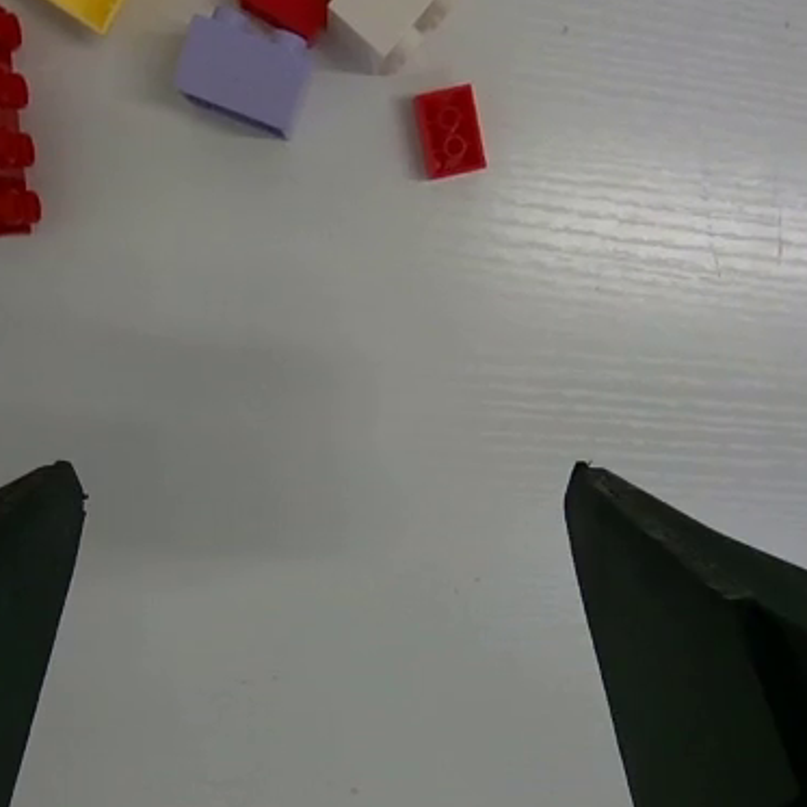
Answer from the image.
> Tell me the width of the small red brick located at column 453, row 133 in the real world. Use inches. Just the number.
0.7
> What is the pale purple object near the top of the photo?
It is a plastic toy building brick.
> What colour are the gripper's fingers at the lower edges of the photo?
Black or very dark green
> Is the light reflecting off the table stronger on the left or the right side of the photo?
The right side
